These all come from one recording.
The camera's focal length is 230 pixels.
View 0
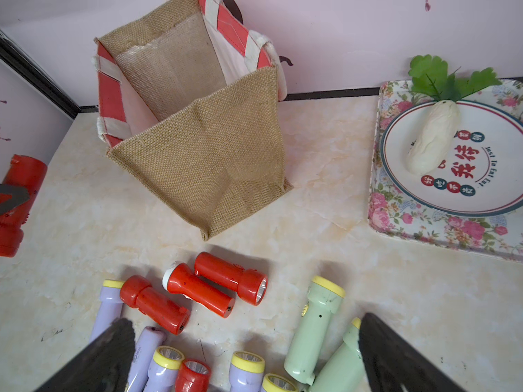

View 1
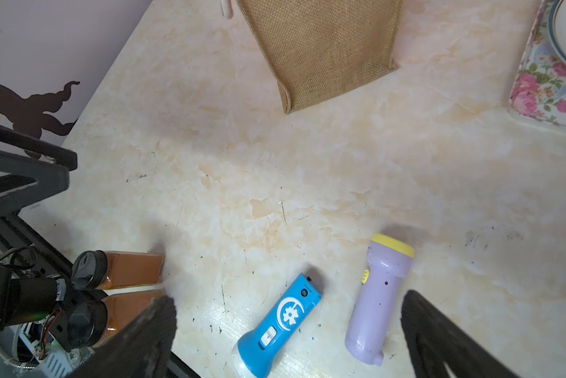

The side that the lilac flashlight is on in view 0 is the left.
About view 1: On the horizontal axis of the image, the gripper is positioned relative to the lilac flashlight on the left.
